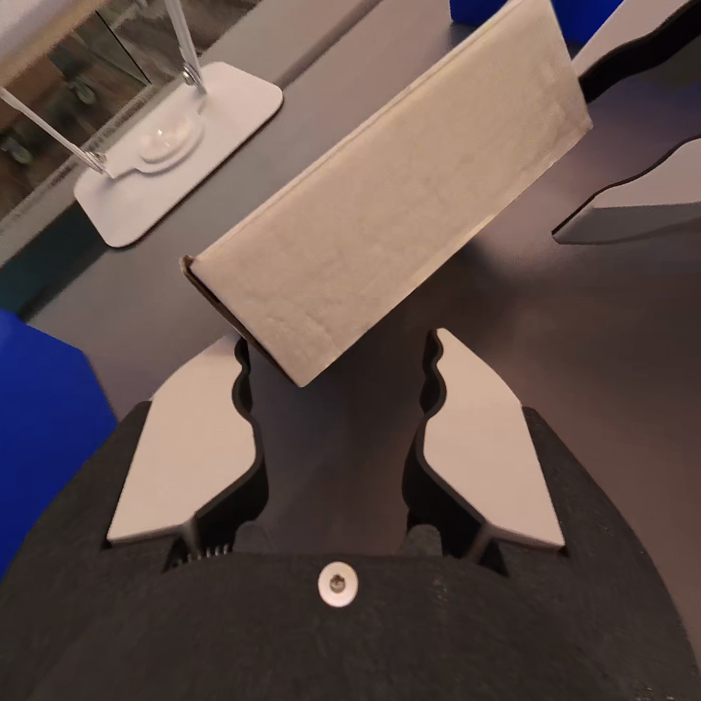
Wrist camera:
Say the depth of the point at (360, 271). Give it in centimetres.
11.1 centimetres

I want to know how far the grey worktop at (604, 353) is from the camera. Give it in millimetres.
166 millimetres

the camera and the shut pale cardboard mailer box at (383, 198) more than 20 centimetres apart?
no

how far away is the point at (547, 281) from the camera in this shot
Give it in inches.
7.3 inches

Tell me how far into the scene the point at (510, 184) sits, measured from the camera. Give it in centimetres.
12.4 centimetres

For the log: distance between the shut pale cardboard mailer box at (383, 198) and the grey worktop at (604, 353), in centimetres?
13.7 centimetres

